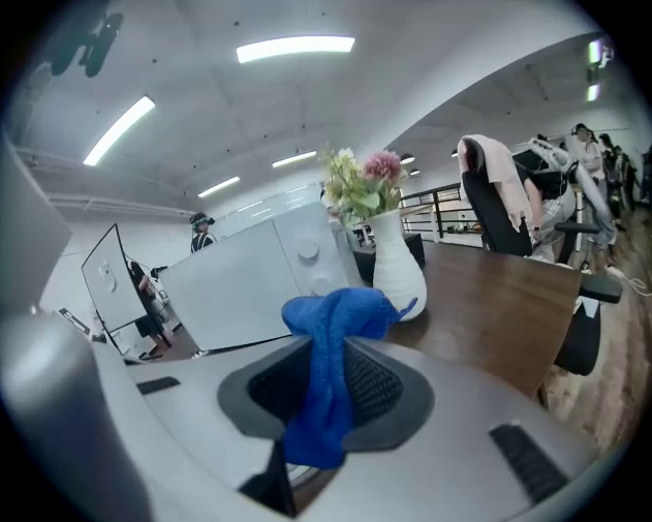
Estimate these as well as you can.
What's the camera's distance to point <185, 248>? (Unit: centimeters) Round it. ~390 cm.
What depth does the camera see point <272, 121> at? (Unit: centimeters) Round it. ~294 cm.
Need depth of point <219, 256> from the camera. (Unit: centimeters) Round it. ~29 cm.
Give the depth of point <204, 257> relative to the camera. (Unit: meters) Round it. ~0.29 m.
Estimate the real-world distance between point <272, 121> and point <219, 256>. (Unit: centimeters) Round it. ~446 cm.
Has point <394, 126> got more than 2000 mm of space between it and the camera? Yes.
